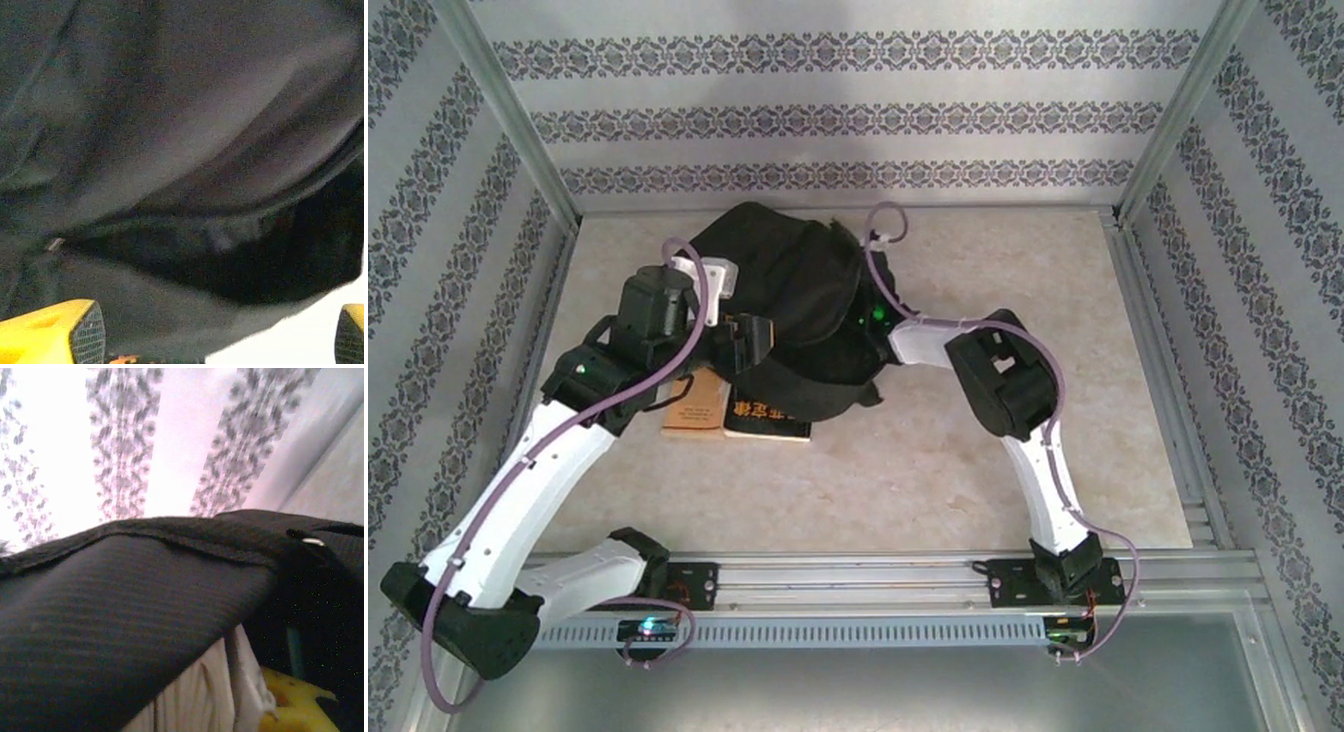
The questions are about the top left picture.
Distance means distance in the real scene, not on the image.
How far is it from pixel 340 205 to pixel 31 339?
24.8cm

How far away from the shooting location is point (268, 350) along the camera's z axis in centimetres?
37.6

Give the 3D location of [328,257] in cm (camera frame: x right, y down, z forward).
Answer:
(9.9, 5.1, 28.3)

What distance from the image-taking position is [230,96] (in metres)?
0.163

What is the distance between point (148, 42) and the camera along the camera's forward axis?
0.174 meters

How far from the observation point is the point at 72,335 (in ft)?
0.260

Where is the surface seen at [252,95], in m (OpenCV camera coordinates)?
(0.027, -0.033, 0.163)

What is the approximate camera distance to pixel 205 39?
0.546 ft

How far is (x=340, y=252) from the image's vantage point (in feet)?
0.918

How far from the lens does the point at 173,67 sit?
170 mm

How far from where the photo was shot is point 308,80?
0.542ft

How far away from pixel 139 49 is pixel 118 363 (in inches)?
9.86

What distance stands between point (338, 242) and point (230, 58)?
172 millimetres

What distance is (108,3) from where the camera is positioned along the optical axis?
178 mm

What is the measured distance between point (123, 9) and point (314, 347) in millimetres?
337

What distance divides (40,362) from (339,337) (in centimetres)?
6.1

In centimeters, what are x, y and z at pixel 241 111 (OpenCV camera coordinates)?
(2.3, -2.8, 16.6)
